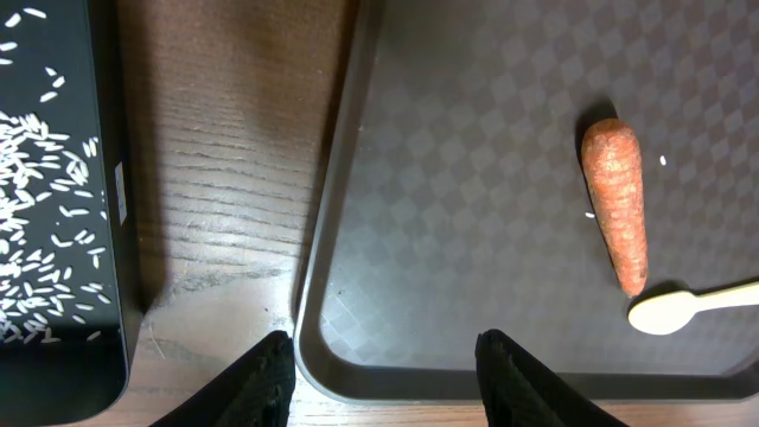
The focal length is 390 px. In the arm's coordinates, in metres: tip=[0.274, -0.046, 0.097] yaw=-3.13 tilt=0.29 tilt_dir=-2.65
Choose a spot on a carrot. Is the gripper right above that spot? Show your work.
Carrot: at (610, 150)
Spot straight below the gripper: (328, 219)
Offset right in the picture ≈ 0.137 m
Offset up in the picture ≈ 0.033 m
Picture right, in the arm's axes = (cos(yaw), sin(yaw)) = (cos(-3.13), sin(-3.13)) = (-1.000, -0.012)
Picture up, in the arm's axes = (-sin(yaw), cos(yaw)) = (0.012, -1.000)
Move = offset right × picture right + offset up × picture up = 0.137 × (-1.000, -0.012) + 0.033 × (0.012, -1.000) = (-0.137, -0.035) m
New position = tip + move = (0.274, -0.046) + (-0.137, -0.035) = (0.137, -0.081) m
Length of the move = √((-0.137)² + (-0.035)²) = 0.141 m
Lined up (within 0.02 m)? 0.141 ≥ 0.02, so no
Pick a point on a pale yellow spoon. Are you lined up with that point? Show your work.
Pale yellow spoon: at (662, 313)
Spot straight below the gripper: (328, 219)
Offset right in the picture ≈ 0.229 m
Offset up in the picture ≈ -0.087 m
Picture right, in the arm's axes = (cos(yaw), sin(yaw)) = (cos(-3.13), sin(-3.13)) = (-1.000, -0.012)
Picture up, in the arm's axes = (-sin(yaw), cos(yaw)) = (0.012, -1.000)
Move = offset right × picture right + offset up × picture up = 0.229 × (-1.000, -0.012) + (-0.087) × (0.012, -1.000) = (-0.230, 0.084) m
New position = tip + move = (0.274, -0.046) + (-0.230, 0.084) = (0.044, 0.038) m
Length of the move = √((-0.230)² + 0.084²) = 0.245 m
Lined up (within 0.02 m)? 0.245 ≥ 0.02, so no
